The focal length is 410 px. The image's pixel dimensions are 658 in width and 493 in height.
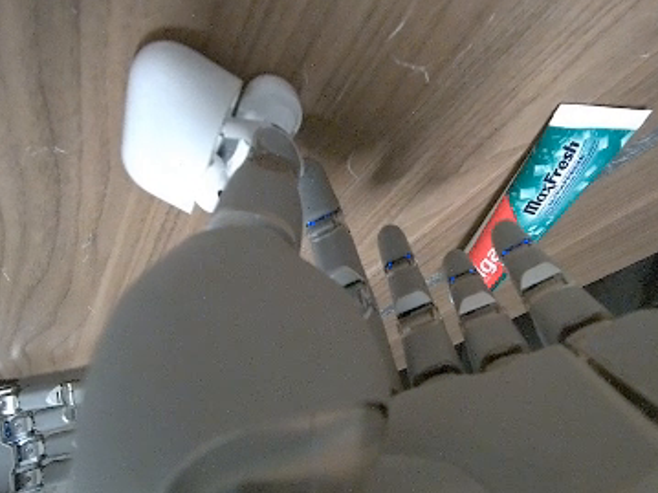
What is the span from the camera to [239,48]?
14.4 centimetres

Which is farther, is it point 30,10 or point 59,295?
point 59,295

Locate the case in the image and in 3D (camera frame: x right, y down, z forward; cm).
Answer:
(175, 123), at (-5.0, -3.6, 14.1)

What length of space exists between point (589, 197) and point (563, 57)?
0.150 metres

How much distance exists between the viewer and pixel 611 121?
20.7 cm

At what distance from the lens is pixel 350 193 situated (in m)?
0.226

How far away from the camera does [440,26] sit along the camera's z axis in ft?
0.490

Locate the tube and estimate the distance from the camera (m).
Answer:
(550,180), 0.227 m

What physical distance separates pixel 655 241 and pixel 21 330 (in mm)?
564

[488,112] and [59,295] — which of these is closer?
[488,112]

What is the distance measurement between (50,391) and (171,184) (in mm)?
313

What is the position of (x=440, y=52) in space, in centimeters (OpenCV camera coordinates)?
(4.3, -6.8, 15.9)

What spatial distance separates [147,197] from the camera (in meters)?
0.198

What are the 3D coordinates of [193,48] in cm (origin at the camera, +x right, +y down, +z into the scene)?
(-4.3, -5.8, 14.1)

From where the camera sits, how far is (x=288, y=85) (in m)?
0.156

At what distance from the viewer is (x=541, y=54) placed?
0.168 m

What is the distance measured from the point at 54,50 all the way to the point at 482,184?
20.9cm

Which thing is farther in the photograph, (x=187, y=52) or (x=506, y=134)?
(x=506, y=134)

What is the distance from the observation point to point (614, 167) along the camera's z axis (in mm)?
258
